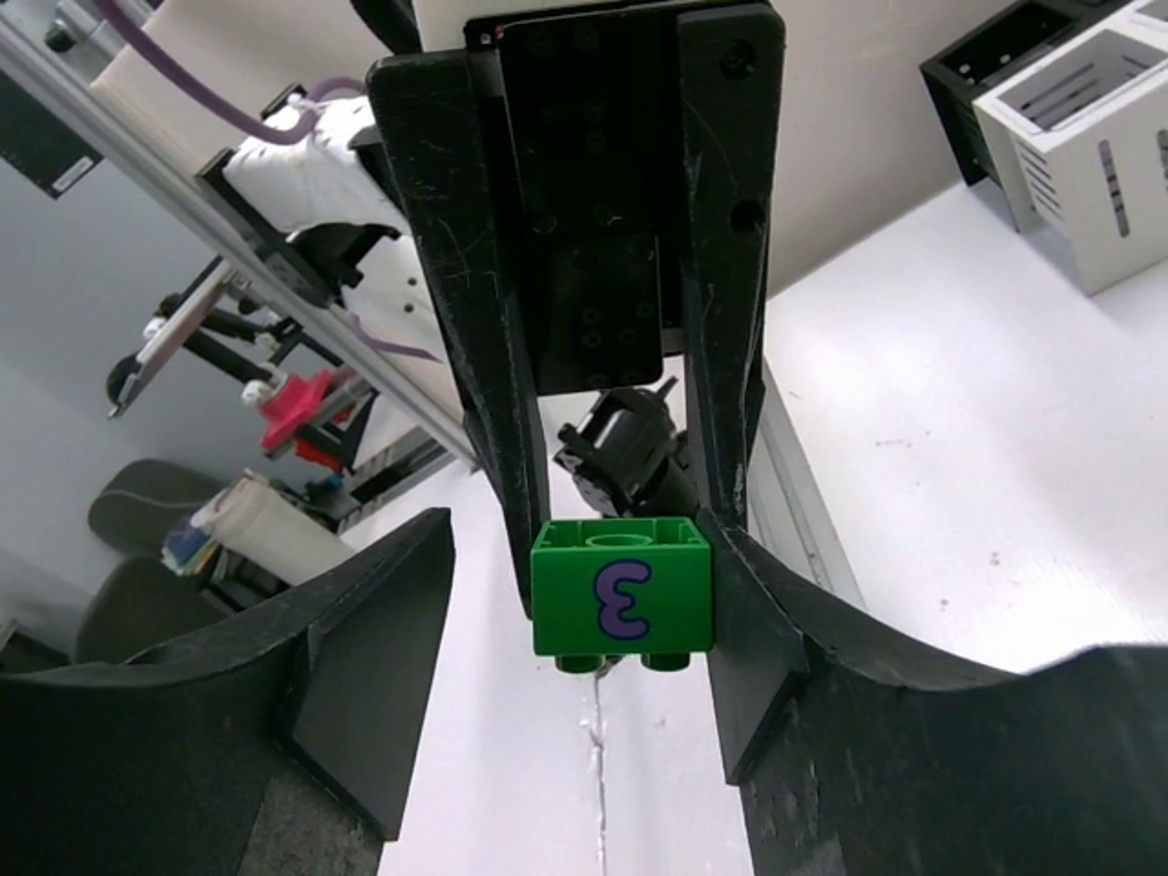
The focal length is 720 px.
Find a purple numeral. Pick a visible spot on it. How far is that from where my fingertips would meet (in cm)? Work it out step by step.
Where the fingertips would meet: at (571, 525), depth ~ 14.9 cm
Purple numeral: at (623, 573), depth ~ 12.7 cm
Forward = object depth - fingertip depth = 12.7 - 14.9 = -2.2 cm
Right of the fingertips ~ 1.0 cm
Down from the fingertips ~ 0.6 cm
Total distance = sqrt(forward**2 + right**2 + down**2) = sqrt((-2.2)**2 + 1.0**2 + 0.6**2) = 2.5 cm
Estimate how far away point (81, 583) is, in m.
2.333
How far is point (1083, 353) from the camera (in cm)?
48.4
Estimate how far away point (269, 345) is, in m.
1.332
